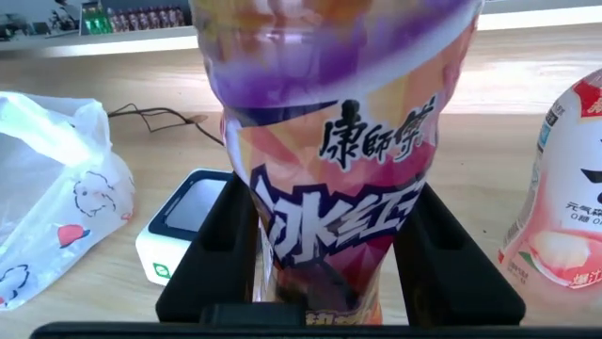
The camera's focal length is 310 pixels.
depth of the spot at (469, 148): 405 mm
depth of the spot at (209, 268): 75 mm
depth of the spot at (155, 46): 495 mm
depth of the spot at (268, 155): 68 mm
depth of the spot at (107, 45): 521 mm
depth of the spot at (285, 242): 85 mm
